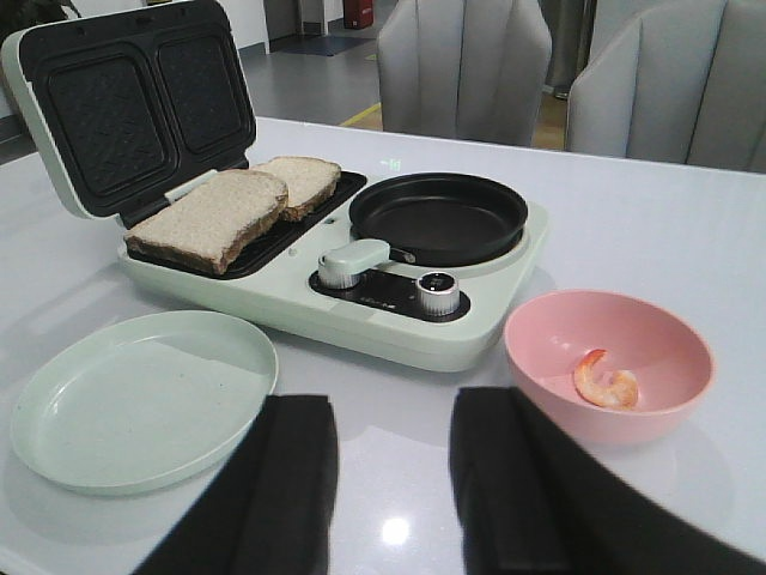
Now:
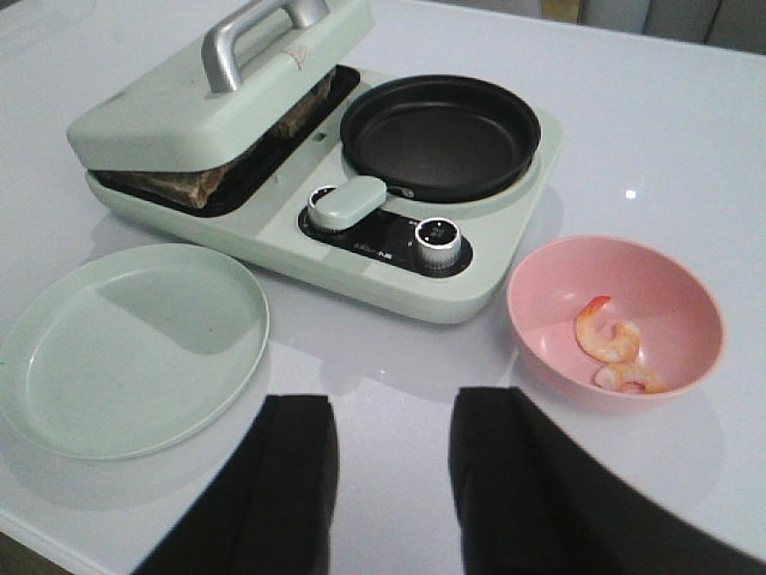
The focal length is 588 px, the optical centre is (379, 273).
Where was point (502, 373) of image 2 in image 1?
hidden
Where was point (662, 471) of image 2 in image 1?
[672, 507]
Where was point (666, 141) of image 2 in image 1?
[650, 234]
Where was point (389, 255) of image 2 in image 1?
[393, 306]
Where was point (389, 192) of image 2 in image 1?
[393, 254]
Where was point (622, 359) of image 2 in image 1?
[622, 403]
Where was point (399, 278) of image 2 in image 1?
[402, 323]
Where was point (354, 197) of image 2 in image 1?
[361, 249]
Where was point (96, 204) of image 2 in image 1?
[123, 286]
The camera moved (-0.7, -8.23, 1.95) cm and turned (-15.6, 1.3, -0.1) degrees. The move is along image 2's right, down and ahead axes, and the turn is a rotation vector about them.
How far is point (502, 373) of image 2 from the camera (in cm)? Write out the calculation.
In image 1: hidden, so can't triangulate
Depth ~ 41.5 cm
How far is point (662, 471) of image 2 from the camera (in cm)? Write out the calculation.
In image 1: (672, 507)
Lens distortion: small
Corrected for the turn = (672, 507) rotated by (15.6, -1.3, 0.1) degrees = (637, 335)
Parallax in y = 335 - 471 = -136 px
Pixels from centre = 335 - 273 = 62 px
Depth = (focal length * move down - pixels from centre * move ahead) / parallax = (588 * (-8.23) - 62 * 1.95) / (-136) = (-4839.24 - 120.9) / (-136) = -4960.14 / (-136) = 36.5 cm
